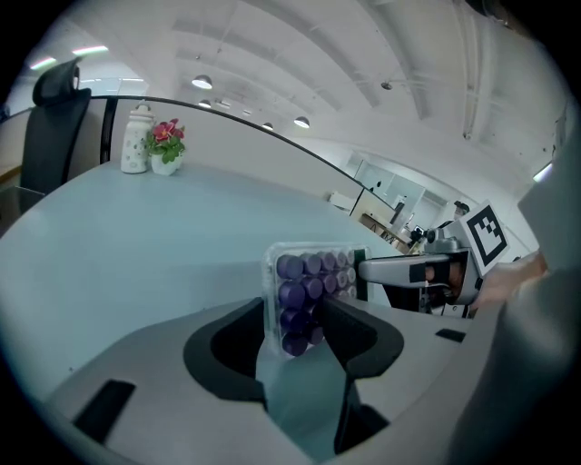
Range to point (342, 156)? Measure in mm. Approximately 3807 mm.
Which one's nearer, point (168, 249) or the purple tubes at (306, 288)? The purple tubes at (306, 288).
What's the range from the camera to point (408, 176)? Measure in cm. Approximately 346.6 cm.
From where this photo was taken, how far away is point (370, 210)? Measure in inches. Approximately 61.2 in.
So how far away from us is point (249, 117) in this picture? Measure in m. Approximately 4.444 m.
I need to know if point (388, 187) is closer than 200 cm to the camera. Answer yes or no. No.
